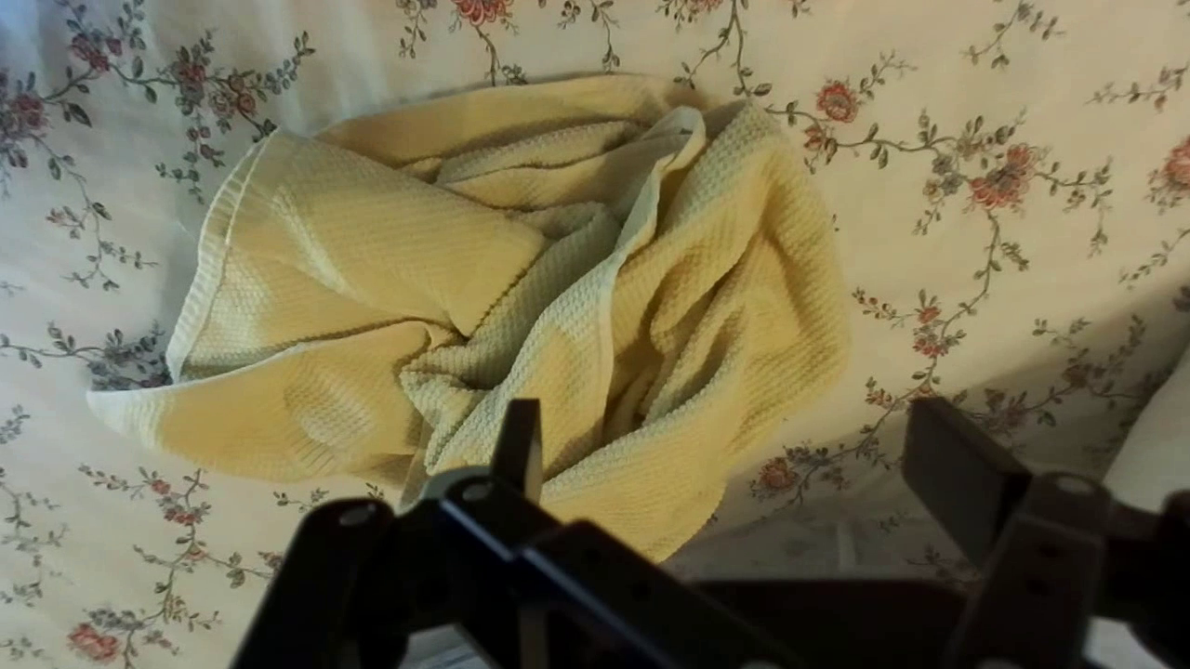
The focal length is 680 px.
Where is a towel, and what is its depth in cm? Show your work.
Location: (547, 242)
Opposite edges: (202, 228), (844, 357)
Apparent size = √((844 - 202)² + (357 - 228)²) = 655 px
Real size ≈ 35.1 cm
Depth = focal length · real size / apparent size = 680 · 35.1 / 655 = 36.4 cm
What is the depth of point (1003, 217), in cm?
43.2
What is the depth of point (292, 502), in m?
0.532
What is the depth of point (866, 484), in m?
0.529
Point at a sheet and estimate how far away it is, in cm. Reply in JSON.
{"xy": [985, 114], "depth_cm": 40.7}
